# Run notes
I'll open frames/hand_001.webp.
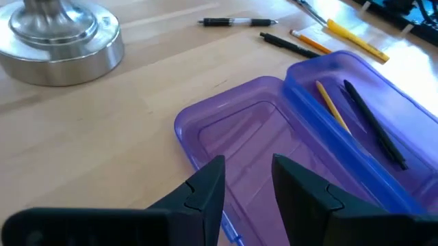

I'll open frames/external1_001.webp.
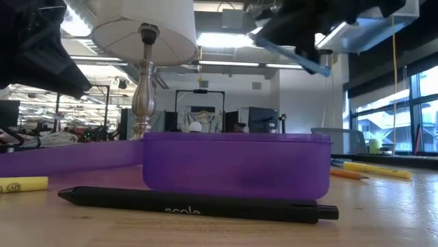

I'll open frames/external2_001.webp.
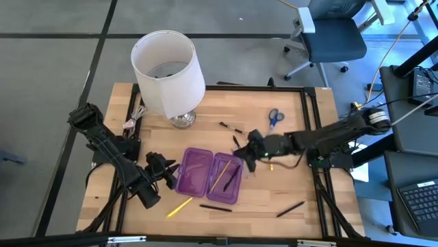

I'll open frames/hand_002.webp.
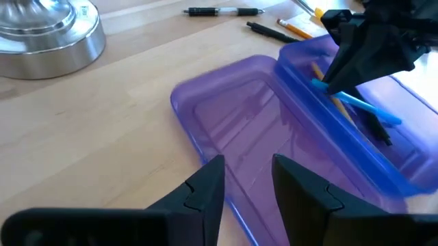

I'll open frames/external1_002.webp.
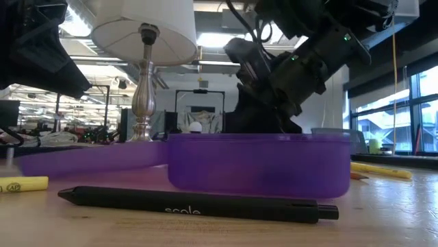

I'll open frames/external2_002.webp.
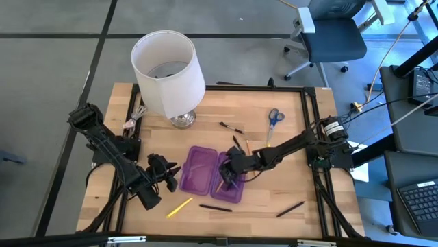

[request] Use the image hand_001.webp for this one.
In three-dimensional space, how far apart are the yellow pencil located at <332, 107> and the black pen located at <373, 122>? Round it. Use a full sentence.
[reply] The real-world distance between the yellow pencil located at <332, 107> and the black pen located at <373, 122> is approximately 6 cm.
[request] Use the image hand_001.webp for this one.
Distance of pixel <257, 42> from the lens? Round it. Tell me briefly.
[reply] The photo places pixel <257, 42> at a depth of 36 cm.
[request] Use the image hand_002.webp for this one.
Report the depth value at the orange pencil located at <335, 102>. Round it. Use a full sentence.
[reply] The camera sees the orange pencil located at <335, 102> at a depth of 28 cm.
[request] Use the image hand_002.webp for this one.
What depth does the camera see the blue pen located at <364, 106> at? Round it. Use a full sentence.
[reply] The blue pen located at <364, 106> appears at a camera distance of 28 cm.
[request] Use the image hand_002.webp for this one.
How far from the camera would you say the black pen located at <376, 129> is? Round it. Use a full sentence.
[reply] The black pen located at <376, 129> is at a depth of 28 cm.
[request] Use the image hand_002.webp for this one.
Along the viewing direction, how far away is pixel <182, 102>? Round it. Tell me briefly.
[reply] The z-distance from the camera to pixel <182, 102> is 25 cm.
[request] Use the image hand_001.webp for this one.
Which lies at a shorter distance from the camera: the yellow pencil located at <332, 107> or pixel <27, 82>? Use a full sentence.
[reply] Weighing the yellow pencil located at <332, 107> against pixel <27, 82> for camera distance, the nearer is pixel <27, 82>.
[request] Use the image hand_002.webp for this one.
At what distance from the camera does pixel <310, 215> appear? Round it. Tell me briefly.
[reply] Pixel <310, 215> is at a depth of 7 cm.
